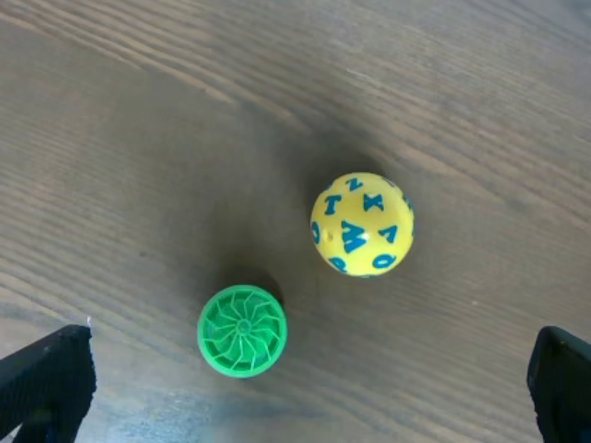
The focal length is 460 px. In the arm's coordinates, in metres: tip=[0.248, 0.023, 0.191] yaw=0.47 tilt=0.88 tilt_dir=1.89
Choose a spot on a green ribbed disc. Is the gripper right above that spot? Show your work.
Green ribbed disc: at (243, 318)
Where the gripper would land: (244, 374)
Error right in the image ≈ -0.002 m
Error up in the image ≈ 0.030 m
Image right, in the arm's axes = (cos(yaw), sin(yaw)) = (cos(0.47), sin(0.47)) = (0.892, 0.453)
Image up, in the arm's axes = (-sin(yaw), cos(yaw)) = (-0.453, 0.892)
Move = error right × image right + error up × image up = -0.002 × (0.892, 0.453) + 0.030 × (-0.453, 0.892) = (-0.015, 0.026) m
Target = tip + move = (0.248, 0.023) + (-0.015, 0.026) = (0.233, 0.049) m
Distance to move = √((-0.015)² + 0.026²) = 0.030 m
Lined up (within 0.02 m)? 0.030 ≥ 0.02, so no
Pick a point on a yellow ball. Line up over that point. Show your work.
Yellow ball: at (363, 216)
Where the gripper would land: (244, 374)
Error right in the image ≈ 0.059 m
Error up in the image ≈ 0.085 m
Image right, in the arm's axes = (cos(yaw), sin(yaw)) = (cos(0.47), sin(0.47)) = (0.892, 0.453)
Image up, in the arm's axes = (-sin(yaw), cos(yaw)) = (-0.453, 0.892)
Move = error right × image right + error up × image up = 0.059 × (0.892, 0.453) + 0.085 × (-0.453, 0.892) = (0.014, 0.103) m
Target = tip + move = (0.248, 0.023) + (0.014, 0.103) = (0.262, 0.126) m
Distance to move = √(0.014² + 0.103²) = 0.104 m
Lined up already (within 0.02 m)? 0.104 ≥ 0.02, so no
